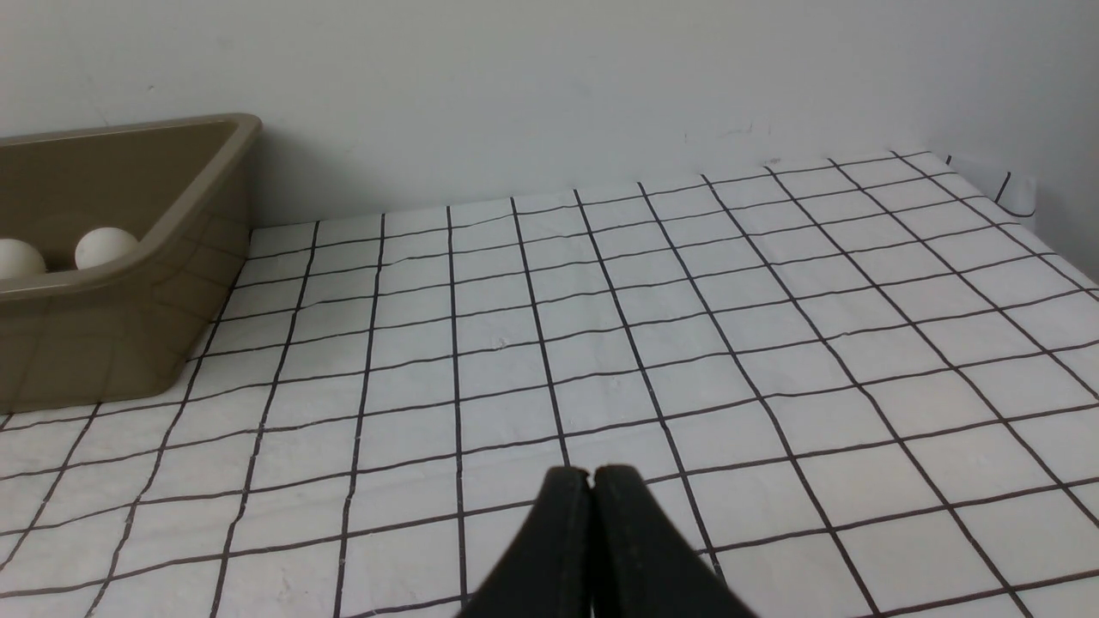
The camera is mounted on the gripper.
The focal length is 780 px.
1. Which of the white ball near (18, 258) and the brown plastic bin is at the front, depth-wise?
brown plastic bin
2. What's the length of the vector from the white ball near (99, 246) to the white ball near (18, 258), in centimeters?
4.4
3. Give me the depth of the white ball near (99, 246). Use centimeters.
50.3
